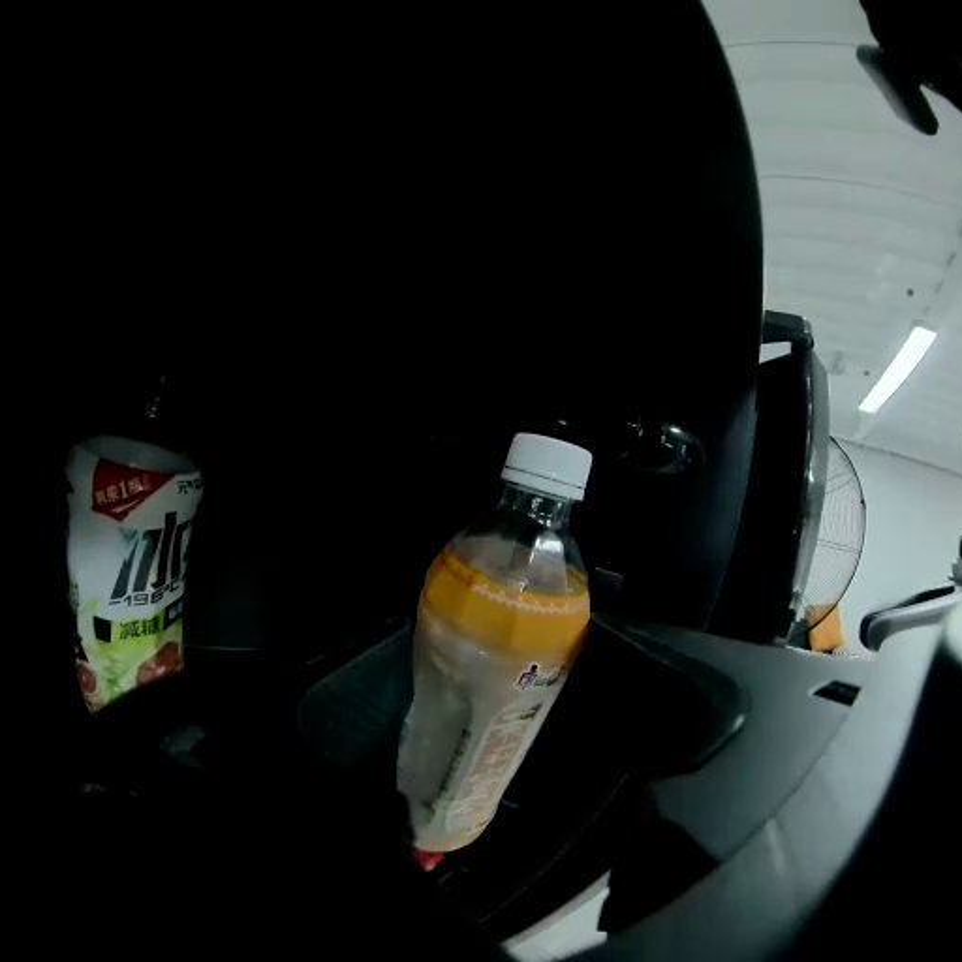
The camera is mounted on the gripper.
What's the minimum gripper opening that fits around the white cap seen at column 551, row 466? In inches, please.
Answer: 0.7 in
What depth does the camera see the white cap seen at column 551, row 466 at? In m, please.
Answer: 0.087 m
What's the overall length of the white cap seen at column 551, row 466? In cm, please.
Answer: 2.7 cm
